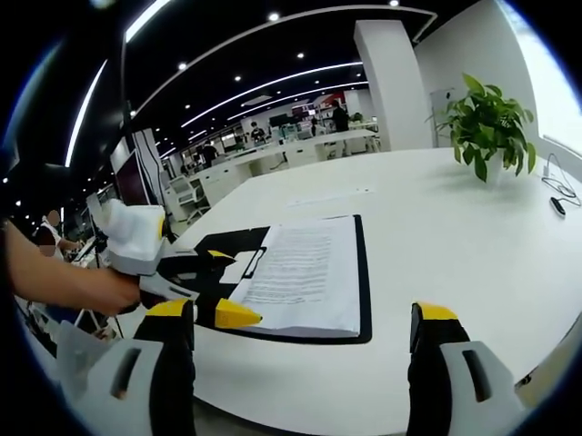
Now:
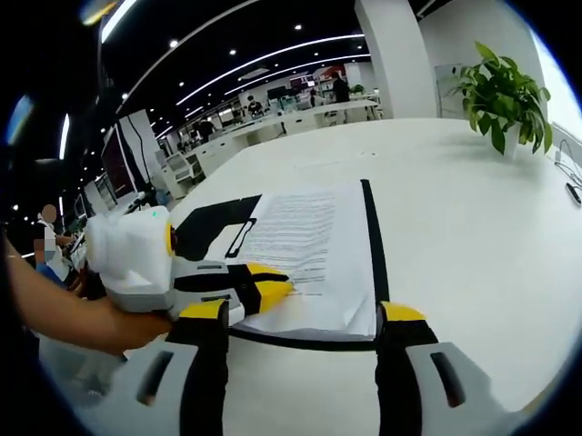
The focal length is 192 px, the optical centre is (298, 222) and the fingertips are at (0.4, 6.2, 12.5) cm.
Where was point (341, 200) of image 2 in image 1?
[337, 233]
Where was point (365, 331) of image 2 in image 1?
[352, 329]
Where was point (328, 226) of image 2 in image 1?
[327, 254]
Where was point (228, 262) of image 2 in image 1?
[246, 283]
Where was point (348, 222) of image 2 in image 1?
[342, 251]
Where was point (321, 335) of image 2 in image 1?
[320, 332]
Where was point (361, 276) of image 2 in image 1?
[350, 291]
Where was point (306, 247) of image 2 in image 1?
[308, 269]
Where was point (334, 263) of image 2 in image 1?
[331, 282]
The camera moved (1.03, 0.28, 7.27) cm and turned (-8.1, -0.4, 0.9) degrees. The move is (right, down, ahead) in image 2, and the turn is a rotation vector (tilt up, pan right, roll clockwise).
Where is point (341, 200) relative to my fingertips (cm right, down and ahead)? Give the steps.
Match in image 1: (337, 233)
Lens distortion: small
Without the rotation = (337, 233) rotated by (8.1, 0.4, -0.9) degrees = (338, 205)
Disparity in y = 205 - 200 = 5 px, too small to triangulate
Estimated depth ≈ 31.8 cm
Right of the camera ≈ 7.3 cm
Down from the camera ≈ -3.8 cm
From the fingertips = (right, down, depth) - fingertips = (7.3, -3.8, 31.8) - (0.4, 6.2, 12.5) = (6.9, -10.0, 19.3) cm
Between the fingers? no
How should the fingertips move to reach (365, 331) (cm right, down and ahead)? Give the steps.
Match in image 1: (352, 329)
Lens distortion: noticeable, but triangulation still works here
Without the rotation = (352, 329) rotated by (8.1, 0.4, -0.9) degrees = (351, 295)
Disparity in y = 295 - 331 = -36 px
Pixels from centre = 295 - 222 = 73 px
Depth = (focal length * move down - pixels from centre * move ahead) / disparity = (192 * 0.28 - 73 * 7.27) / (-36) = (53.76 - 530.71) / (-36) = -476.95 / (-36) = 13.2 cm
Right of the camera ≈ 5.4 cm
Down from the camera ≈ 8.9 cm
From the fingertips = (right, down, depth) - fingertips = (5.4, 8.9, 13.2) - (0.4, 6.2, 12.5) = (5.0, 2.7, 0.7) cm
Between the fingers? no
